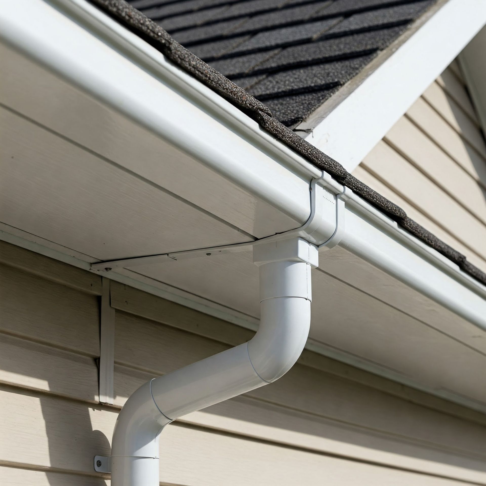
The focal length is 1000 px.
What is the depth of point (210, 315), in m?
1.707
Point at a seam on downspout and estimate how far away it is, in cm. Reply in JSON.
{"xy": [157, 405], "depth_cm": 140.6}
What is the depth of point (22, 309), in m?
1.396
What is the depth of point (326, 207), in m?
1.341
